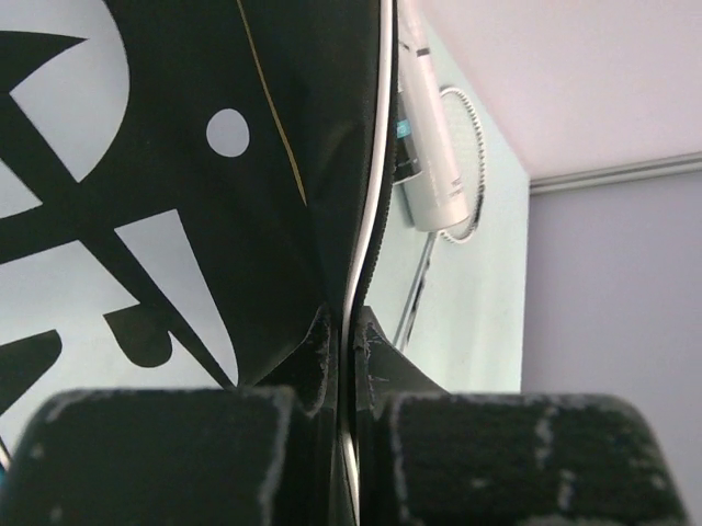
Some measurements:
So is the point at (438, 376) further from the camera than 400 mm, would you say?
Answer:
Yes
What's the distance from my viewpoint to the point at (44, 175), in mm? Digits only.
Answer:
213
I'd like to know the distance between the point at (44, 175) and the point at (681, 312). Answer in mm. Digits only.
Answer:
898
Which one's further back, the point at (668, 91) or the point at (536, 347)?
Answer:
point at (536, 347)
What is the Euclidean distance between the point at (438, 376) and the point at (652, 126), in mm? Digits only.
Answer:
583
